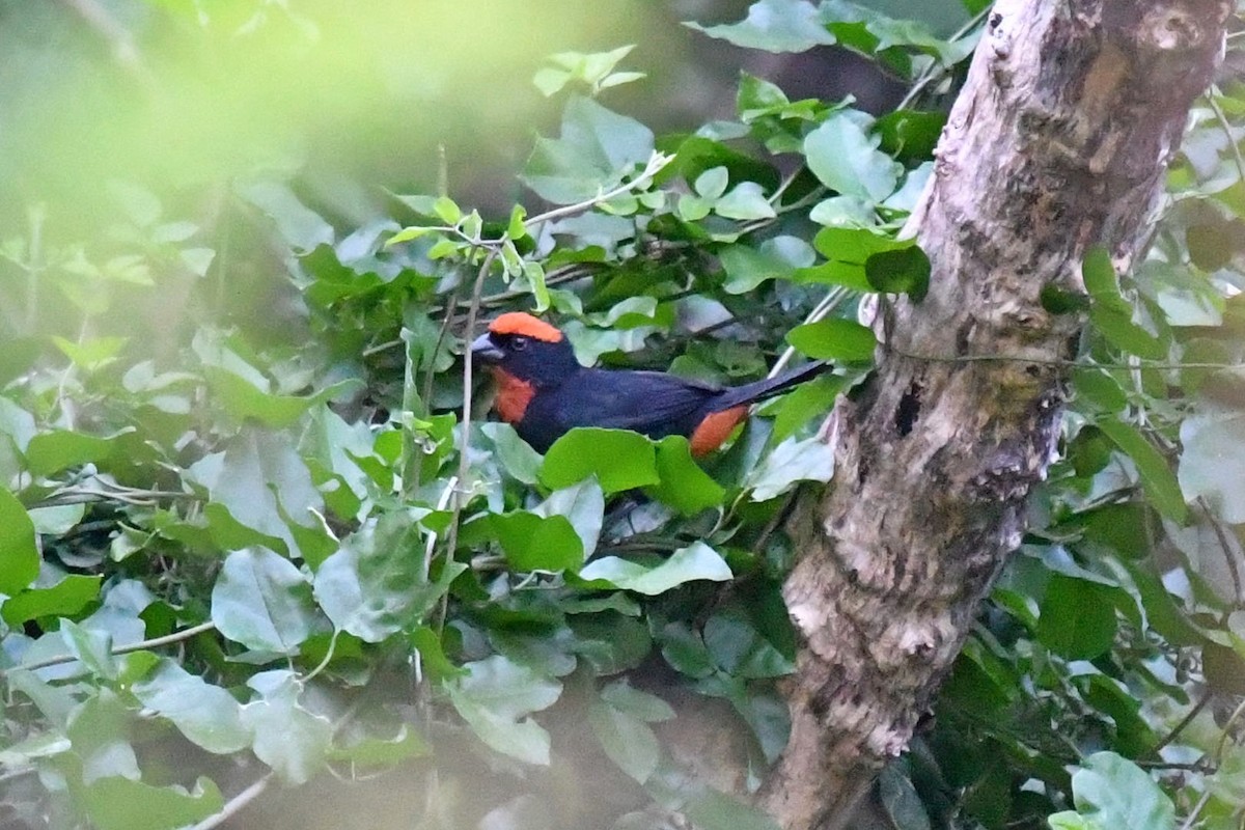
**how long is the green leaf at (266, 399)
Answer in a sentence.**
Physically, the green leaf at (266, 399) is about 0.060 metres in length.

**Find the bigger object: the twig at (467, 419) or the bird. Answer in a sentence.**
Comparing the twig at (467, 419) and the bird, the one that measures more along its longest axis is the bird.

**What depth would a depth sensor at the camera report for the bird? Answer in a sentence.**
The camera is separated from the bird by 1.019 metres.

